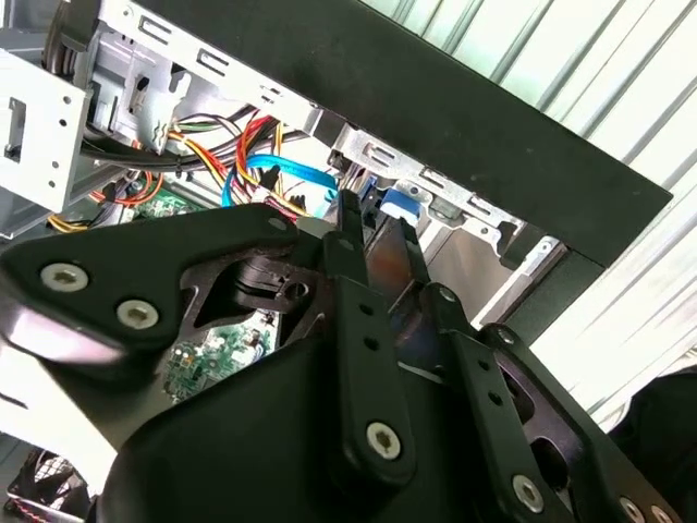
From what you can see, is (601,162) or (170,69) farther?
(170,69)

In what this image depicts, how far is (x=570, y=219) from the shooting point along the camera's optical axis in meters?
0.165

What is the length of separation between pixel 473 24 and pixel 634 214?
191mm

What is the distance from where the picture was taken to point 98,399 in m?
0.065

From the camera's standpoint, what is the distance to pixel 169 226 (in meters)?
0.089

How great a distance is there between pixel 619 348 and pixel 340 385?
423 mm

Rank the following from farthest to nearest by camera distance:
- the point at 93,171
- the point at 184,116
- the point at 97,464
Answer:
the point at 184,116 > the point at 93,171 > the point at 97,464

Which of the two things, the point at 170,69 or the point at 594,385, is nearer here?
the point at 170,69

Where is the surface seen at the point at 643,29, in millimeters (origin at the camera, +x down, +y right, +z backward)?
(-152, 196, -282)

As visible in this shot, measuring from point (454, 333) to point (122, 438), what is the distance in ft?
0.235

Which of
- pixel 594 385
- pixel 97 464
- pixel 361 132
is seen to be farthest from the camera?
pixel 594 385

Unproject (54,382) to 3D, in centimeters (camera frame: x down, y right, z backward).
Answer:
(1.8, -4.3, -6.3)

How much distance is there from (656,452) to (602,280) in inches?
18.19

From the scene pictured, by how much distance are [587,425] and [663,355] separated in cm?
39.3

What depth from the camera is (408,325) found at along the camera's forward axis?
12.6cm

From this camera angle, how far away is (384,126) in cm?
15.4

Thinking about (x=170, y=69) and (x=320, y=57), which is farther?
(x=170, y=69)

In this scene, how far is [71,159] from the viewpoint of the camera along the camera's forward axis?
18.2cm

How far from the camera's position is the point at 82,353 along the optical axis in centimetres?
6.3

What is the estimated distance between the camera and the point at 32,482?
1.111 ft

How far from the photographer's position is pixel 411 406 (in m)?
0.084

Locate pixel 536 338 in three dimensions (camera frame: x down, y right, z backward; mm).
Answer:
(35, 85, -192)

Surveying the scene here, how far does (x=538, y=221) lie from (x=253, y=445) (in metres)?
0.143
